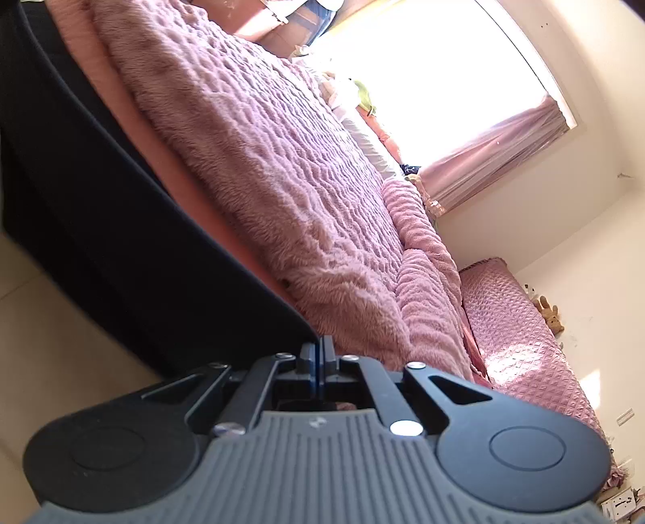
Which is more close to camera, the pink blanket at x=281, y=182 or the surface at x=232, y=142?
The surface at x=232, y=142.

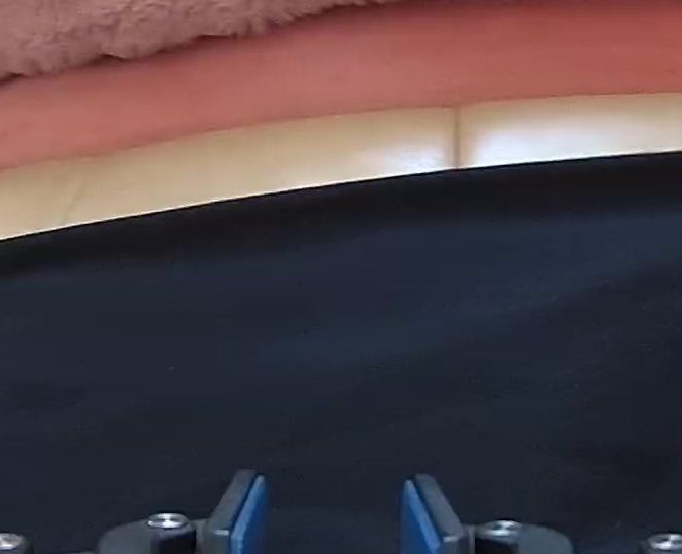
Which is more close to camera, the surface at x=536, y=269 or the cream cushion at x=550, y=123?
The surface at x=536, y=269.

